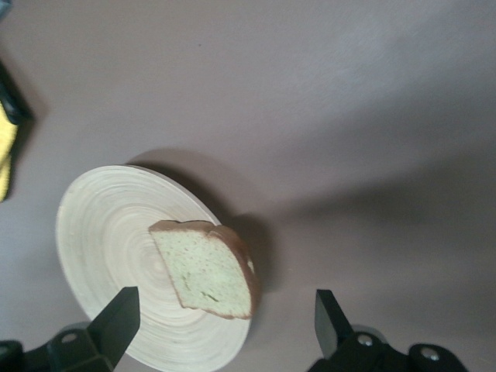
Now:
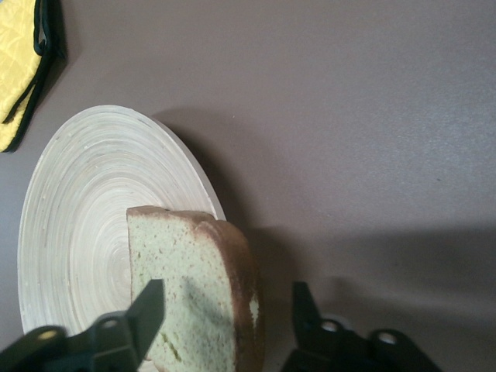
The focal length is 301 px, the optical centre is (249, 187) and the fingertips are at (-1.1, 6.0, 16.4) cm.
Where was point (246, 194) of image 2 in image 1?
[223, 198]
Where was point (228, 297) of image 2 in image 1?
[236, 264]
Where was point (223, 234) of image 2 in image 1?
[224, 235]
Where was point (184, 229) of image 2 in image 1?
[200, 236]
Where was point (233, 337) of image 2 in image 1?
[245, 281]
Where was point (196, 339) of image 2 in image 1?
[225, 288]
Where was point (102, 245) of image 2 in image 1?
[131, 252]
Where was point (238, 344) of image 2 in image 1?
[248, 283]
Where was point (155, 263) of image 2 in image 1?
[184, 256]
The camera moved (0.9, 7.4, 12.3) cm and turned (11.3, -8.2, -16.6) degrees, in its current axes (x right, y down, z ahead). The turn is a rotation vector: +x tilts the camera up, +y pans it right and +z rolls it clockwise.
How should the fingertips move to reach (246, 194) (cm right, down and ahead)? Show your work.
In image 1: (223, 198)
Lens distortion: small
Without the rotation = (223, 198) rotated by (-11.3, 8.2, 16.6) degrees = (255, 256)
Shift in y = 256 - 194 = 62 px
Pixels from centre = 256 - 187 = 69 px
Depth = (focal length * move down - pixels from centre * move ahead) / shift = (301 * 7.4 - 69 * 12.3) / 62 = (2227.4 - 848.7) / 62 = 1378.7 / 62 = 22.2 cm
Right of the camera = (x - centre x) * depth / focal length = (246 - 249) * 22.2 / 301 = -0.2 cm
Down from the camera = (y - centre y) * depth / focal length = (194 - 187) * 22.2 / 301 = 0.5 cm
From the fingertips = (right, down, depth) - fingertips = (-0.2, 0.5, 22.2) - (-1.1, 6.0, 16.4) = (0.9, -5.5, 5.8) cm
Between the fingers? no
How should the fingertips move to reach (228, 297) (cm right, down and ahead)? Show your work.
In image 1: (236, 264)
Lens distortion: small
Without the rotation = (236, 264) rotated by (-11.3, 8.2, 16.6) degrees = (247, 329)
Shift in y = 329 - 297 = 32 px
Pixels from centre = 329 - 187 = 142 px
Depth = (focal length * move down - pixels from centre * move ahead) / shift = (301 * 7.4 - 142 * 12.3) / 32 = (2227.4 - 1746.6) / 32 = 480.8 / 32 = 15.0 cm
Right of the camera = (x - centre x) * depth / focal length = (228 - 249) * 15.0 / 301 = -1.0 cm
Down from the camera = (y - centre y) * depth / focal length = (297 - 187) * 15.0 / 301 = 5.5 cm
From the fingertips = (right, down, depth) - fingertips = (-1.0, 5.5, 15.0) - (-1.1, 6.0, 16.4) = (0.1, -0.5, -1.4) cm
Between the fingers? yes
